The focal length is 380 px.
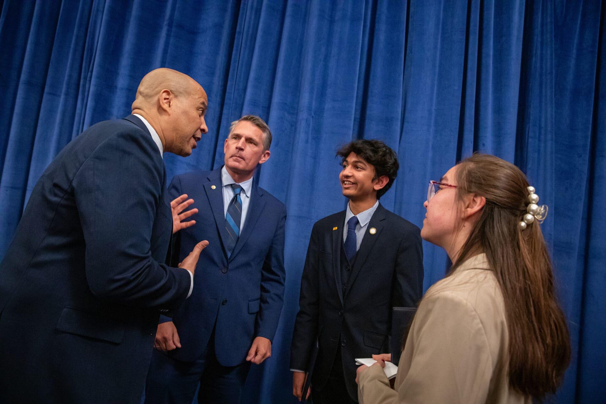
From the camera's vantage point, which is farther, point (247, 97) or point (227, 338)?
point (247, 97)

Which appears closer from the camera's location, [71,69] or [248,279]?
[248,279]

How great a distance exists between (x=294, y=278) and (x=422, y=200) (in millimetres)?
984

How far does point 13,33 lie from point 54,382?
3.08 metres

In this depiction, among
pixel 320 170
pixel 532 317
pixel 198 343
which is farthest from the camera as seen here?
pixel 320 170

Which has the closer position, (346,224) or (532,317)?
(532,317)

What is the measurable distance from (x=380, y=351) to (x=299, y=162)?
4.33ft

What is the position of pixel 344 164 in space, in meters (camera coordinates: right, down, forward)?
(0.24, -0.22, 2.22)

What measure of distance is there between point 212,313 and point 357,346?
0.68 metres

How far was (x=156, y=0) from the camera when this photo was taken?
2.88 meters

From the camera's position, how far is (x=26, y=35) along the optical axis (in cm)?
296

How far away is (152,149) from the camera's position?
3.50 feet

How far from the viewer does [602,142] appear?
2623mm

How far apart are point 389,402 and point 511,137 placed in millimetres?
2235

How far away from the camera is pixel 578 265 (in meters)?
2.60

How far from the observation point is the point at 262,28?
8.93ft

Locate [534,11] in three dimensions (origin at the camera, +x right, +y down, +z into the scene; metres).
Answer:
(1.64, -1.34, 2.70)

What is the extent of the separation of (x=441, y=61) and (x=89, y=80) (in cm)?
256

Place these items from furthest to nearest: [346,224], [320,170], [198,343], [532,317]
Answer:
[320,170], [346,224], [198,343], [532,317]

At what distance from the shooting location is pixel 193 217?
1875mm

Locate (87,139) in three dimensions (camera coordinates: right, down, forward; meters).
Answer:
(-0.58, -0.17, 1.03)

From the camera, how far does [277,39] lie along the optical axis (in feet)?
9.23

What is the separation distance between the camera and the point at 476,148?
8.75 ft
